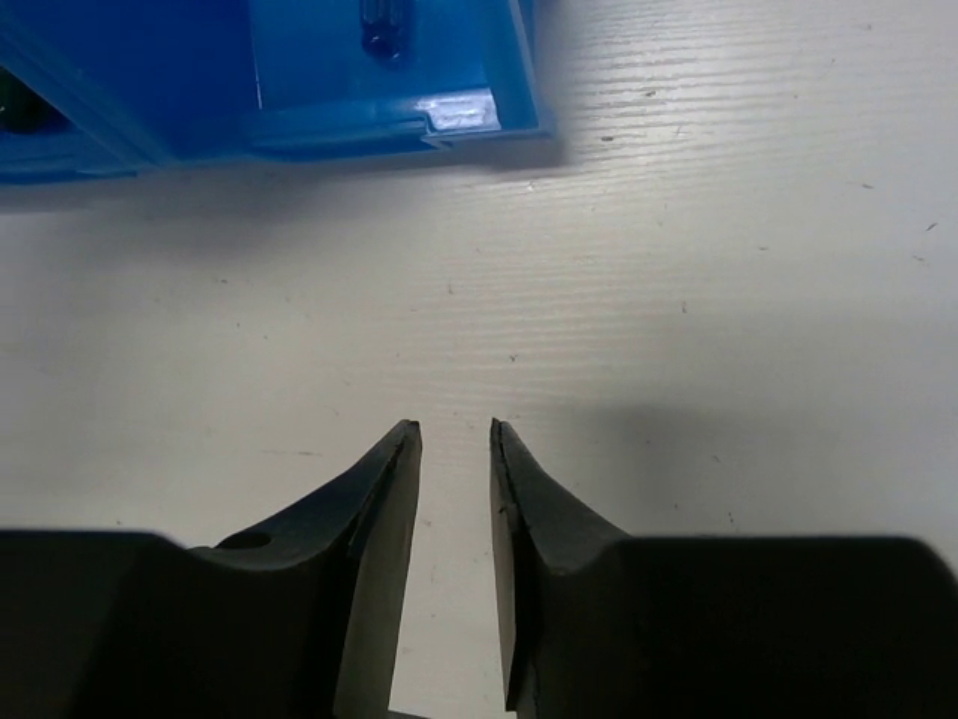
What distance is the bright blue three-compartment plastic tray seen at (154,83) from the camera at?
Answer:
approx. 20.9 centimeters
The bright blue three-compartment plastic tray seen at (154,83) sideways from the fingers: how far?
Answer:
left: 11.2 centimeters
